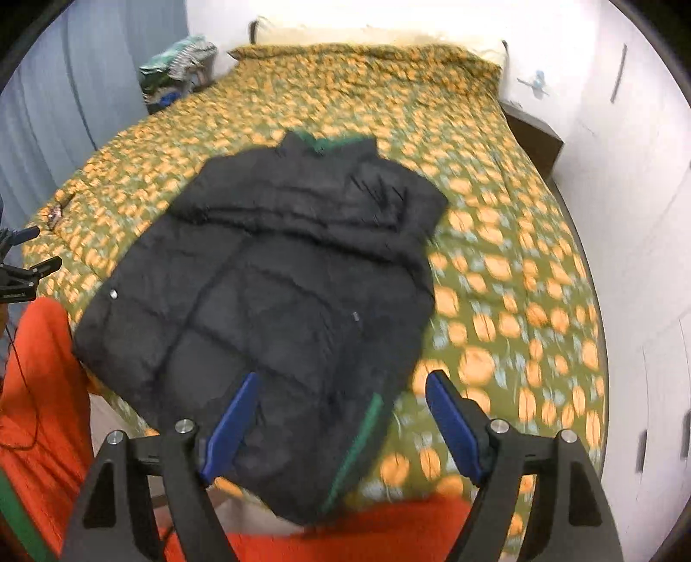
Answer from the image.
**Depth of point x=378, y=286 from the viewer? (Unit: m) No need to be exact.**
0.32 meters

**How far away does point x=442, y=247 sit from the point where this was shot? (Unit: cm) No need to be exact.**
39 centimeters

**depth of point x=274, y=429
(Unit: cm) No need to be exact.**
22 centimeters

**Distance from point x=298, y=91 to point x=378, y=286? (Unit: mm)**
1089 millimeters

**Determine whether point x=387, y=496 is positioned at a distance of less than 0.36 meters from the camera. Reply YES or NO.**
YES

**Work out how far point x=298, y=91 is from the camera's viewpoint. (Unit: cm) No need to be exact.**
90 centimeters

